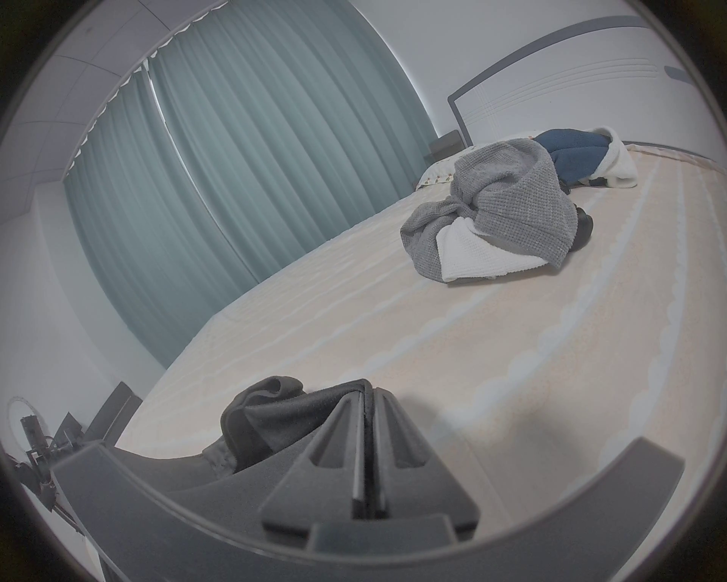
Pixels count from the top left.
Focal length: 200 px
The surface at <297, 267> is it farther from camera than the surface at <310, 149>?
Nope.
What's the depth to the surface at <409, 327>, in inches? Just the number.
7.2
Tell me how far into the scene the surface at <309, 330> sits, measured from the camera. Report lengths in inches. Just the number.
11.0
Seen from the camera, which is farther off, the surface at <240, 234> or the surface at <411, 379>?
surface at <240, 234>
What is the distance between the camera and the surface at <200, 423>, in inches? Just the number.
7.8
